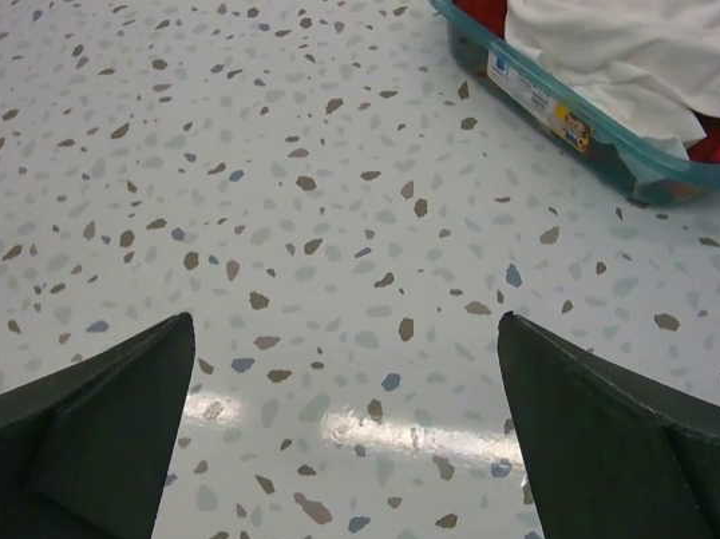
1. The gripper won't move. Which way, right or left in this image, does the teal basket located at (652, 177) have to travel to get in line with it?
A. right
B. left
B
2. Is the teal basket located at (652, 177) down or up from the white cloth located at (649, 23), going by the image?
A. down
B. up
A
3. Looking at this image, is the white cloth located at (649, 23) to the left of the gripper?
A. Yes
B. No
B
